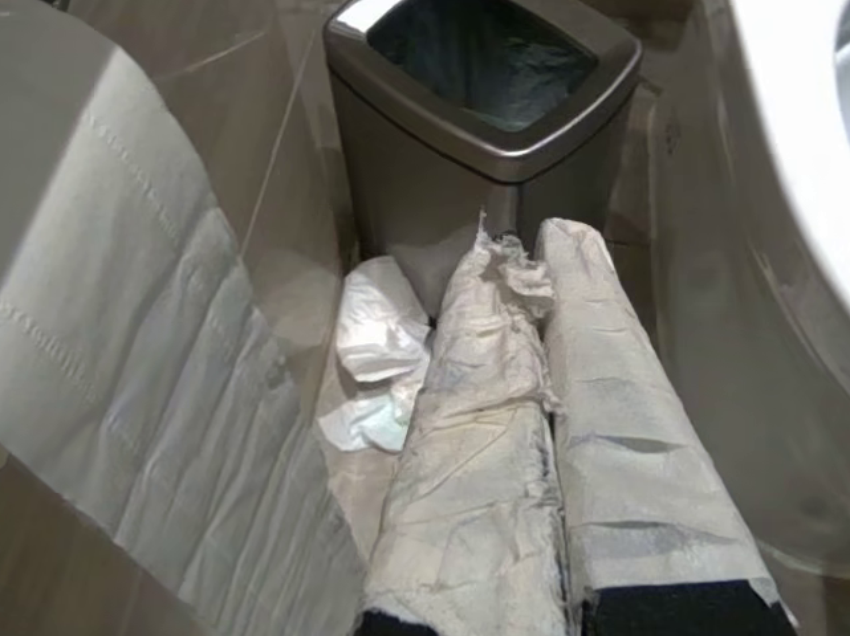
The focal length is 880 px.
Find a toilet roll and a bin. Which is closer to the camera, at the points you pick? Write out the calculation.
Toilet roll: pixel (4, 280), depth ~ 19.3 cm
Bin: pixel (482, 68), depth ~ 80.7 cm
Compare the depths: 19.3 < 80.7
Closer: toilet roll
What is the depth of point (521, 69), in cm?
78.3
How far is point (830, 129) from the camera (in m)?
0.477
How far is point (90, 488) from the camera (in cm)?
23.5
